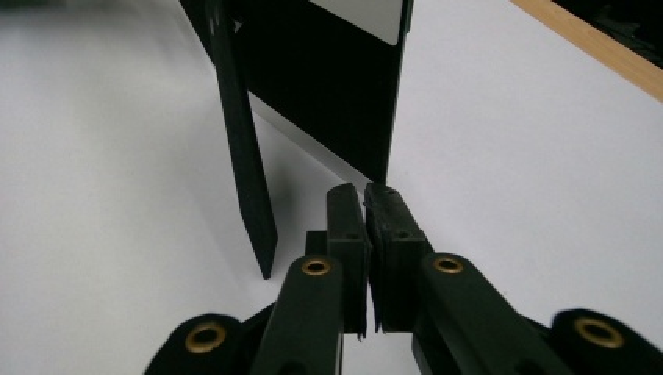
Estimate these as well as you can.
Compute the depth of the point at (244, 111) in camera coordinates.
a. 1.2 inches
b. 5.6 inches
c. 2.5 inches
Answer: b.
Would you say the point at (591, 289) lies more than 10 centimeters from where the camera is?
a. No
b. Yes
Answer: b.
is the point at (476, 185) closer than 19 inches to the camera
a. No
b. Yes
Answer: b.
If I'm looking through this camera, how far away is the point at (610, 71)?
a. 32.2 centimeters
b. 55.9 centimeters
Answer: a.
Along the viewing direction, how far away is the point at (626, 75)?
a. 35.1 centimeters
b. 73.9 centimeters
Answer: a.
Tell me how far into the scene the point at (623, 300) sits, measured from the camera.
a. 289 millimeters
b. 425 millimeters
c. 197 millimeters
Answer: c.
